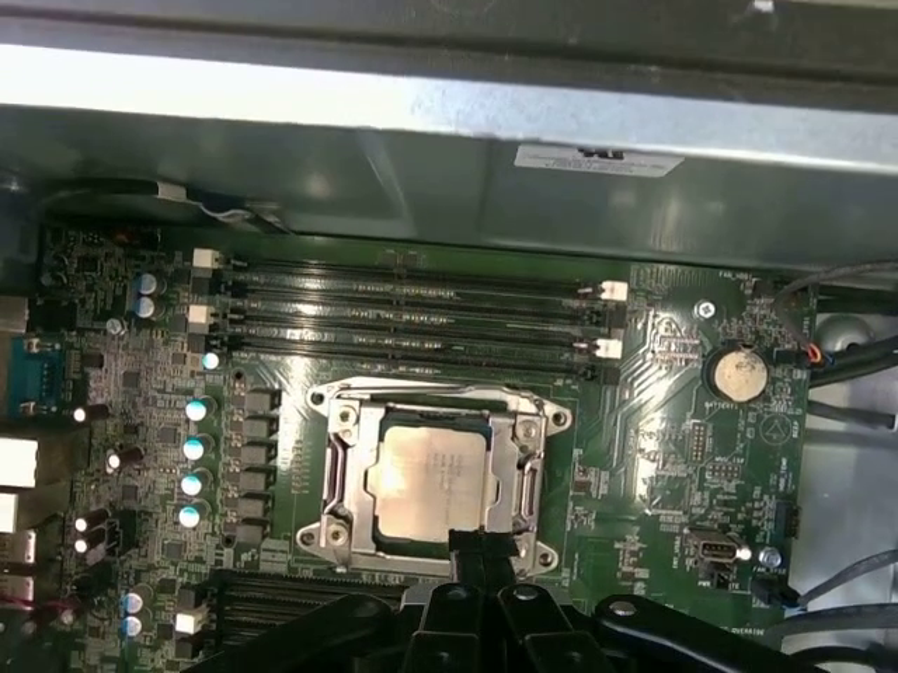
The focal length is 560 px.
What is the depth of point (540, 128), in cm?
6.7
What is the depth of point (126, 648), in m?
0.225
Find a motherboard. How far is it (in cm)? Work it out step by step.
Location: (291, 403)
Endpoints: (86, 449), (800, 449)
Size in the image = 800 − 86 = 714 px
Real size ≈ 28.7 cm
Distance from the camera = focal length × real size ÷ size in the image = 560 × 28.7 ÷ 714 = 22.5 cm
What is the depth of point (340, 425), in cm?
21.5
